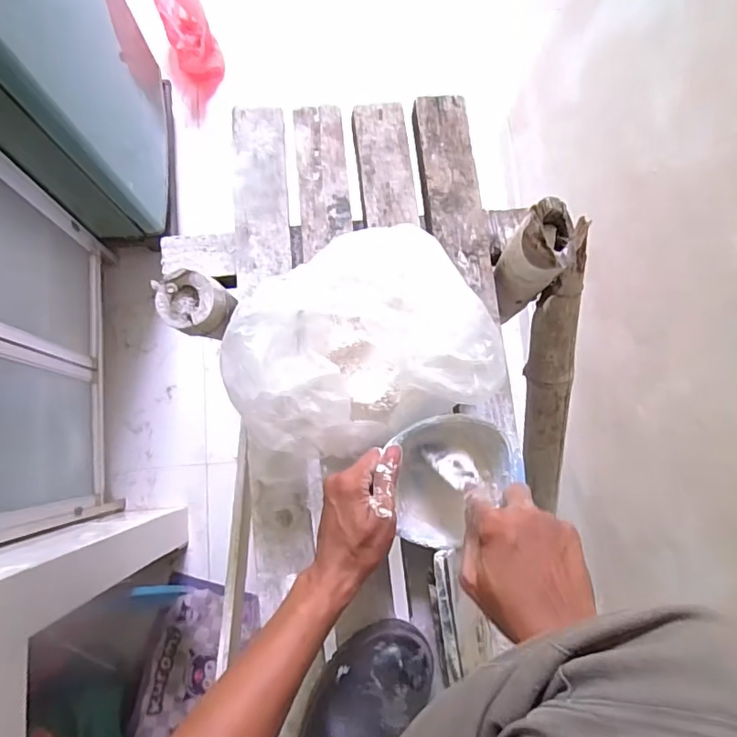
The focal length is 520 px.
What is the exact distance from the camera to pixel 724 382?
2.623 feet

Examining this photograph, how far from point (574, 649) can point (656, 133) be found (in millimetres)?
941

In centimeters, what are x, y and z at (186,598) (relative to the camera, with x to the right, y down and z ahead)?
(-51.8, 65.6, 148.6)

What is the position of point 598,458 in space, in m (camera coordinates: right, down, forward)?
(0.516, 0.202, 1.168)

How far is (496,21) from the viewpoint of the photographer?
6.194 feet

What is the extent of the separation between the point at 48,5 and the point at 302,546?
148.4 centimetres

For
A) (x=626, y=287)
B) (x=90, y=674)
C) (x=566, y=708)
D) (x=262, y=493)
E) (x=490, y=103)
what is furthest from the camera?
(x=490, y=103)

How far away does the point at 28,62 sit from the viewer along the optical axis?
1279mm

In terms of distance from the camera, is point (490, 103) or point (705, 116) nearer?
point (705, 116)

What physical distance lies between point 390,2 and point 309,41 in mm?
328

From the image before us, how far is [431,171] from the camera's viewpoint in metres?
0.607

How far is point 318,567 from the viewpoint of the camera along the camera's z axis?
458mm

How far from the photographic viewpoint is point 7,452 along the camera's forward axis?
1001mm

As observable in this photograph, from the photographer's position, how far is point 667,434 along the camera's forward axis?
0.934 m

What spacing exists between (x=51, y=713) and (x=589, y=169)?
1650 millimetres

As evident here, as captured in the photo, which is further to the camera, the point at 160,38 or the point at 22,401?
the point at 160,38

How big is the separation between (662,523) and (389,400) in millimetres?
741

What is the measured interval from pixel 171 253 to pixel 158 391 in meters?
1.059

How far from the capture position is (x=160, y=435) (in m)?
1.573

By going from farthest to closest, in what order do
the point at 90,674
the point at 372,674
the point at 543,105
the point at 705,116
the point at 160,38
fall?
1. the point at 160,38
2. the point at 543,105
3. the point at 90,674
4. the point at 705,116
5. the point at 372,674

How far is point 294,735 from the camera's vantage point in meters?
0.508

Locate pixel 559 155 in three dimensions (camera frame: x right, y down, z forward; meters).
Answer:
(0.478, -0.532, 1.304)

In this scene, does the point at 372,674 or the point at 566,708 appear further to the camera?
the point at 372,674
